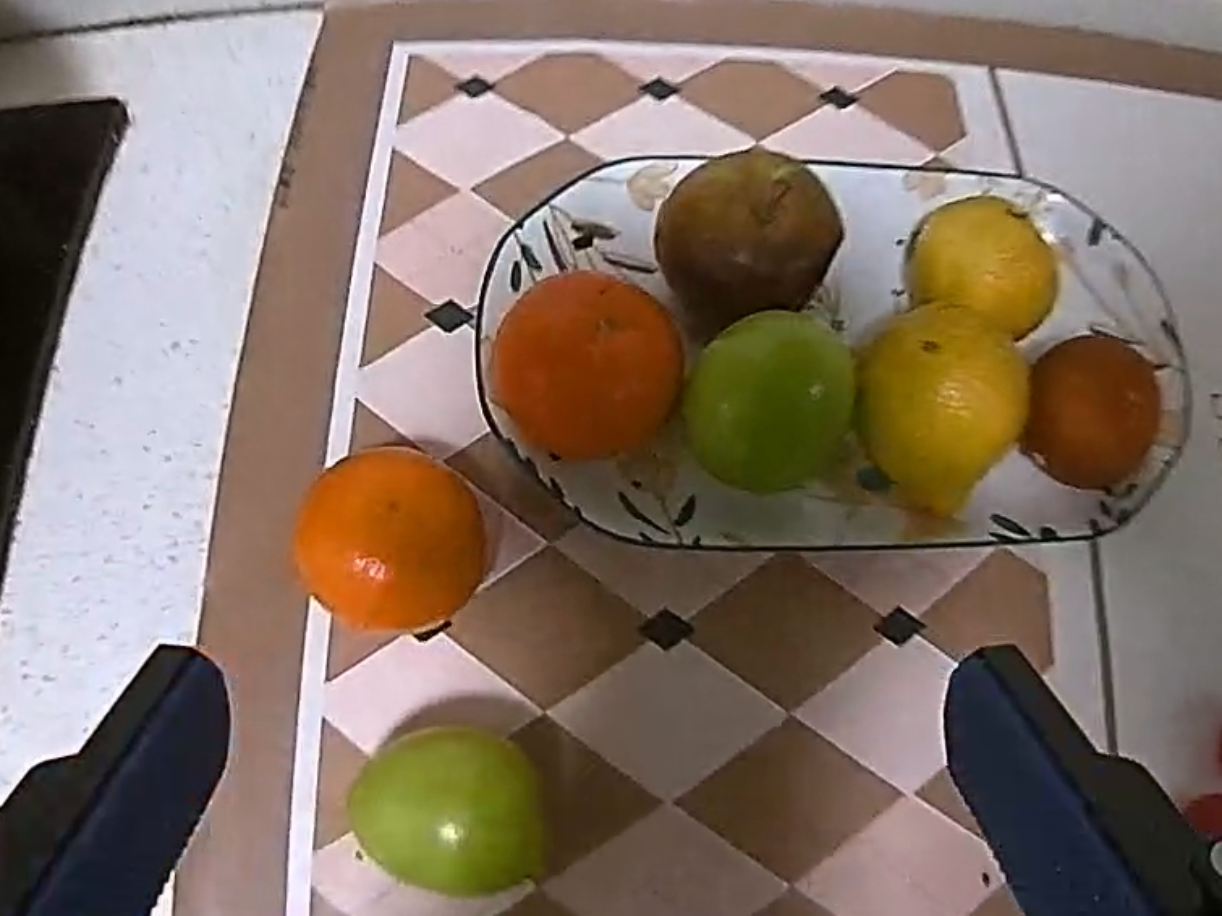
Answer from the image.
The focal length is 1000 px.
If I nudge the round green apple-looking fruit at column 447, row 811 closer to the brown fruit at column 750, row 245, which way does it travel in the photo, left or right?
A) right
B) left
A

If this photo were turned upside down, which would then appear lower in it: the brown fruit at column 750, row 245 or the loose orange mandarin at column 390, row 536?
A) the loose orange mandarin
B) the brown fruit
B

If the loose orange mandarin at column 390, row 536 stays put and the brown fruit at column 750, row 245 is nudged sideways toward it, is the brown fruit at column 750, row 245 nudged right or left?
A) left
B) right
A

